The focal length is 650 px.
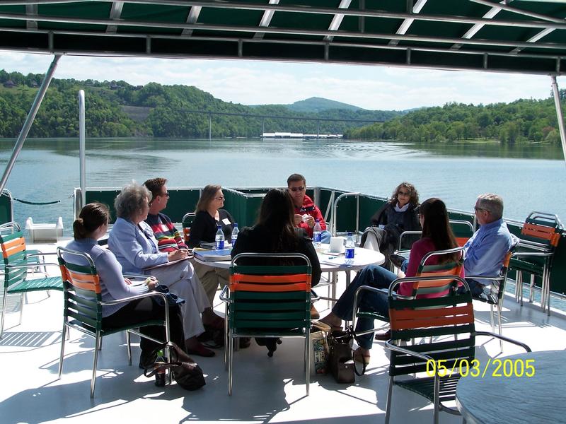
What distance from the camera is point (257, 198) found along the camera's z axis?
8.31 meters

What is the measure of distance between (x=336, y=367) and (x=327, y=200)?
595 cm

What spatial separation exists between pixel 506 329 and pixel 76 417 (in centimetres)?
343

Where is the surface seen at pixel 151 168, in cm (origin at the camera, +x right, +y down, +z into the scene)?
(-1011, -334, 5009)

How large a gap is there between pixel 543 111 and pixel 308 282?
1217 inches

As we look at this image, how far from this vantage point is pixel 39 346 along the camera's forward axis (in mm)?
4723

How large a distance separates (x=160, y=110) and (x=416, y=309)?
34473mm

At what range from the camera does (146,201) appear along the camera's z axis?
4.36 metres

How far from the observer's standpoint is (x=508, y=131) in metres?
32.7

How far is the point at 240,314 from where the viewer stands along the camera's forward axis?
3.77 metres

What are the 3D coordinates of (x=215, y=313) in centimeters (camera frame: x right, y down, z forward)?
(-54, 80, 518)

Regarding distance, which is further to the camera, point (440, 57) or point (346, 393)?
point (440, 57)

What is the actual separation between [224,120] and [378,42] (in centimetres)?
3498

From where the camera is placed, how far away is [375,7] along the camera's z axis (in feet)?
15.5

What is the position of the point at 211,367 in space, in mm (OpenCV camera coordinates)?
(-476, 1028, 4328)

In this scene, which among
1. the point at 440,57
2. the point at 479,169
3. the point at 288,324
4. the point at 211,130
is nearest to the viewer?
the point at 288,324

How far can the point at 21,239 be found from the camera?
5.14 metres

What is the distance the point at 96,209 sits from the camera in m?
3.93

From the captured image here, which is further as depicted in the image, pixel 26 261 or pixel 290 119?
pixel 290 119

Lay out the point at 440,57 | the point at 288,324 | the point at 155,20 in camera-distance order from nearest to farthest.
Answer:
the point at 288,324
the point at 155,20
the point at 440,57

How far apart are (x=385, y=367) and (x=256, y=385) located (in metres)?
0.93

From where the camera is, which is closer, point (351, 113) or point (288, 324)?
point (288, 324)

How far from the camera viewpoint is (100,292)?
377 cm
